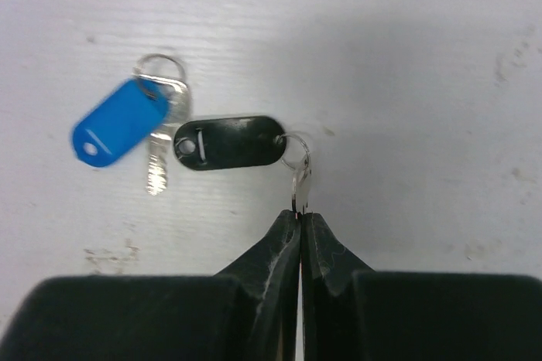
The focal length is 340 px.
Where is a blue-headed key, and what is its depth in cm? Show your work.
Pixel: (118, 124)
Edges: (101, 103), (137, 143)
Span in the image = √((137 − 101)² + (143 − 103)²) = 54 px
Real span ≈ 2.1 cm
Depth = focal length × real span ÷ span in the image = 340 × 2.1 ÷ 54 = 13.2 cm
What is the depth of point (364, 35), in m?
0.14
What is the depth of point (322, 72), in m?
0.14
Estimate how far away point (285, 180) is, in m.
0.16
